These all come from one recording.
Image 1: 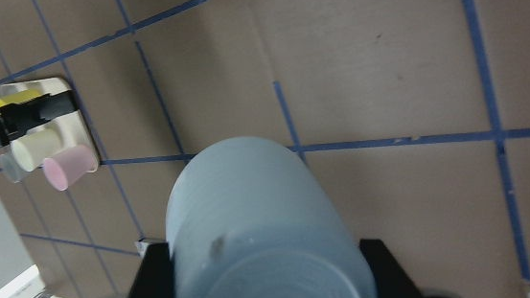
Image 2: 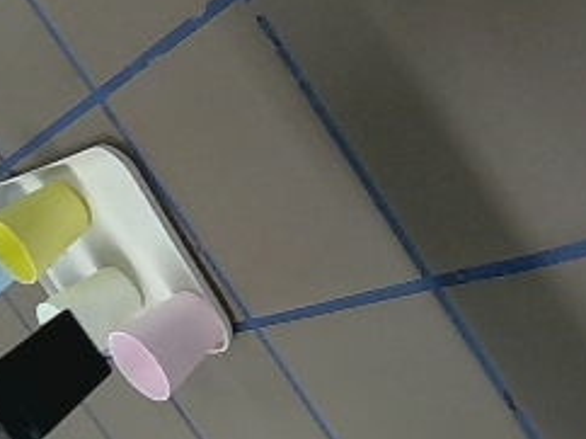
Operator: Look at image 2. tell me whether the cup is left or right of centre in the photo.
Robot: left
